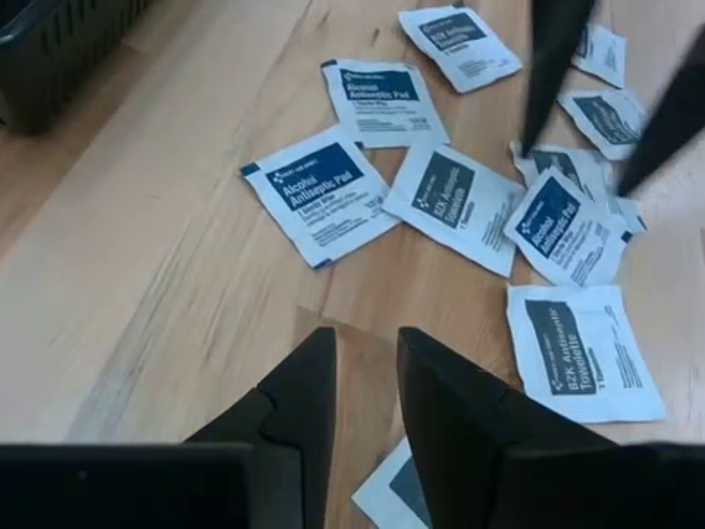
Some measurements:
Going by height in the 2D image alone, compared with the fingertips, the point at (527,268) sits higher.
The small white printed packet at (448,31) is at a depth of 9.9 inches.
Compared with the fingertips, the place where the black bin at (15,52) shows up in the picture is higher.
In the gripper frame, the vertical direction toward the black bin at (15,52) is up.
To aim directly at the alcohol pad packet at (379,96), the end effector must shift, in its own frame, up.
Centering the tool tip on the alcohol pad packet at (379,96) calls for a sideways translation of 0.5 inches right.
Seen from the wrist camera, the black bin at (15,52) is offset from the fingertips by 3.6 inches left.
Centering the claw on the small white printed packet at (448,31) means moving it 2.1 inches right and 3.5 inches up.
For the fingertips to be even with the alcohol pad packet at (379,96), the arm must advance 5.3 inches.
